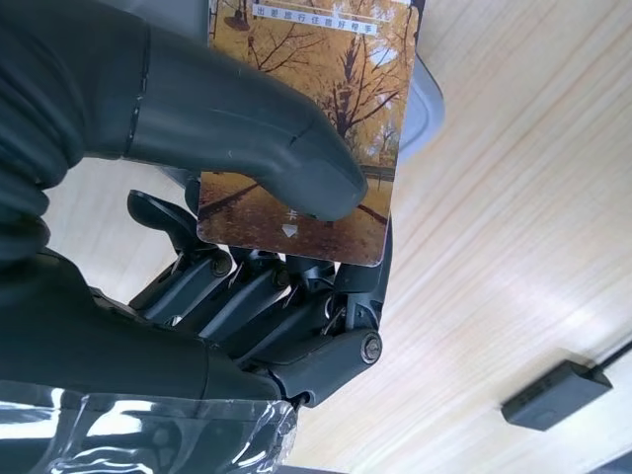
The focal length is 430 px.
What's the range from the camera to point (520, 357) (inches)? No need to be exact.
11 inches
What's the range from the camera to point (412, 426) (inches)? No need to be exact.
13 inches
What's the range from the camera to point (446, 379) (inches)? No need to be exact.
12 inches
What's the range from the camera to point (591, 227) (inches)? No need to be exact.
8 inches
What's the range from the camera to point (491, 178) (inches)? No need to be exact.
8 inches
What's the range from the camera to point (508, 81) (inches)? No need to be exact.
6 inches
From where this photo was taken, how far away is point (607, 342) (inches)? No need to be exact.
11 inches
